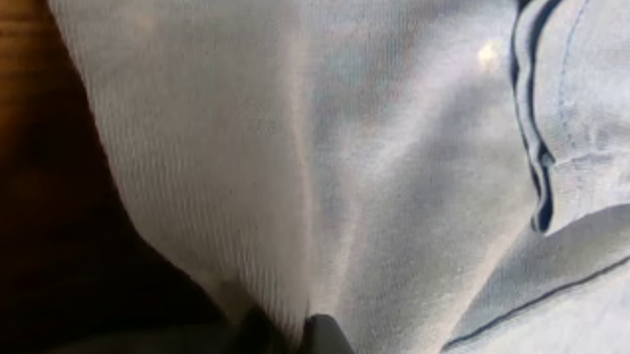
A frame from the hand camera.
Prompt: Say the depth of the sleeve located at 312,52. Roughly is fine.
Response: 5 inches

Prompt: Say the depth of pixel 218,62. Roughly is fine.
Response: 5 inches

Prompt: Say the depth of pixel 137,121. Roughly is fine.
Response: 5 inches

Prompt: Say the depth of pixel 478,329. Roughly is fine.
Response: 7 inches

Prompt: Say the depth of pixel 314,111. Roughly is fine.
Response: 5 inches

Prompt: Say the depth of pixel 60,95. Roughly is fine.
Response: 5 inches

